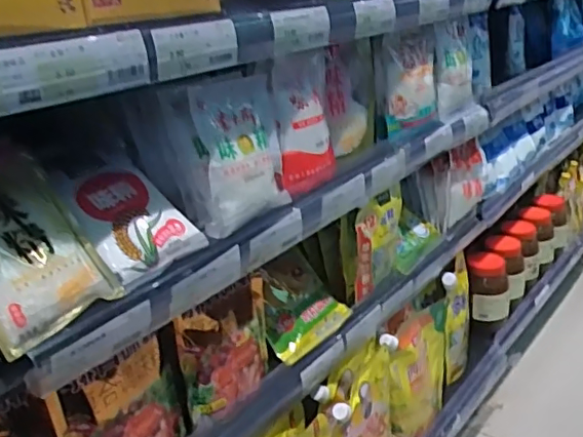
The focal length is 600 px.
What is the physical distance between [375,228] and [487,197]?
0.50 m

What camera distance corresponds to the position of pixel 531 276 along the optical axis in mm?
1398

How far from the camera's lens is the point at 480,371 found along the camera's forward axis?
1.20m

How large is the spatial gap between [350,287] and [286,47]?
0.37 metres

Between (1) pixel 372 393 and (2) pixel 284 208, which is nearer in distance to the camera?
(2) pixel 284 208

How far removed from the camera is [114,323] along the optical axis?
1.735 ft

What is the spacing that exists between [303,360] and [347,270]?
0.15 m

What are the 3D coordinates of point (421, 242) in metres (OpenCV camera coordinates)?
(0.218, 0.041, 1.009)

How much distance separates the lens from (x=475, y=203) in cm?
109.7

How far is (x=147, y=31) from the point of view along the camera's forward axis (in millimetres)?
465

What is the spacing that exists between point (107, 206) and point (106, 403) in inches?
6.98

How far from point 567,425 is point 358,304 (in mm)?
742

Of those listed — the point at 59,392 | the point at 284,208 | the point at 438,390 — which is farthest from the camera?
the point at 438,390

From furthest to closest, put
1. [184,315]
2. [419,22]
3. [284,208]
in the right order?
[419,22], [284,208], [184,315]

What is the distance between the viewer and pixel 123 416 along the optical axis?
552 mm

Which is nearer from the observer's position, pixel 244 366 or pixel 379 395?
pixel 244 366

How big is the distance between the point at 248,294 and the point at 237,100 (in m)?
0.21

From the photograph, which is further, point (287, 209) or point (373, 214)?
point (373, 214)

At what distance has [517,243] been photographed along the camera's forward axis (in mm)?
1322

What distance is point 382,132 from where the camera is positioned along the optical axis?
0.85 m

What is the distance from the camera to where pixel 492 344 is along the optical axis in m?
1.23

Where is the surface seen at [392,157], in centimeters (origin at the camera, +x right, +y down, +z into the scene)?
(13.9, -8.4, 82.8)

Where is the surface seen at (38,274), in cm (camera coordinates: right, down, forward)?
(-22.4, 5.0, 53.2)
